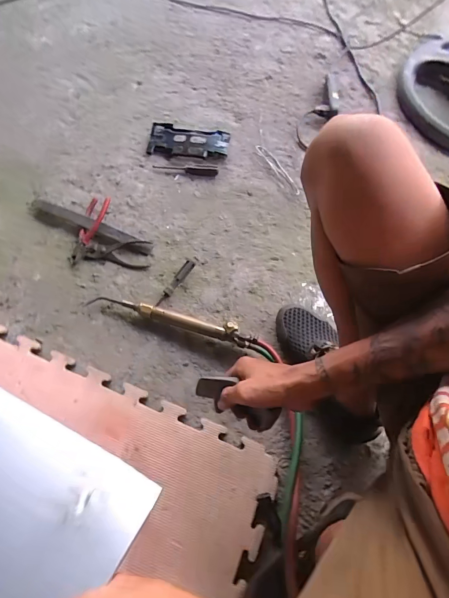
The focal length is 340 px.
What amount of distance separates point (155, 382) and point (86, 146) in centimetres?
64.3

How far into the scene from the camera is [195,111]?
941 mm

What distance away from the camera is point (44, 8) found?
115.6 centimetres

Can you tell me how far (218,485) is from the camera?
569 millimetres

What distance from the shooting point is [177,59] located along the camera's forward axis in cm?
104.2

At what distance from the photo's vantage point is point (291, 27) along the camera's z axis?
112.0cm

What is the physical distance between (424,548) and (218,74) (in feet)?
3.773

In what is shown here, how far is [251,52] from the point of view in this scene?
1.058 meters

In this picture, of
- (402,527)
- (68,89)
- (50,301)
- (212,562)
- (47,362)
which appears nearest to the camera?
(402,527)

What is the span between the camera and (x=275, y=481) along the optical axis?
57.0 centimetres

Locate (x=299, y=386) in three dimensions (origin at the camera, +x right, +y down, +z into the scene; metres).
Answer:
(0.087, 0.102, 0.394)

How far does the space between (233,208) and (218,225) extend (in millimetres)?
62

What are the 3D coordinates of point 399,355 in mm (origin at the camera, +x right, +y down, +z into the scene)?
(187, 60, 363)

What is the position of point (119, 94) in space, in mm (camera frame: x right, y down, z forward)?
(-303, -592, 981)

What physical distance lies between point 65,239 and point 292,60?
2.810 ft

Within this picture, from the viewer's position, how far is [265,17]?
1134mm

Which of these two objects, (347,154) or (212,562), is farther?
(212,562)

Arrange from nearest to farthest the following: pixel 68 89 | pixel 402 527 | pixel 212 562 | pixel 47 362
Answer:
pixel 402 527
pixel 212 562
pixel 47 362
pixel 68 89

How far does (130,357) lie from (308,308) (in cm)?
37.8

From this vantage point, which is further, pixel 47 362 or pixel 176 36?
pixel 176 36

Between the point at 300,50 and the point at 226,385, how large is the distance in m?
1.108

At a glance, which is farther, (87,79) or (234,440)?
(87,79)

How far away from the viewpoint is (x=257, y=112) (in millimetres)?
951
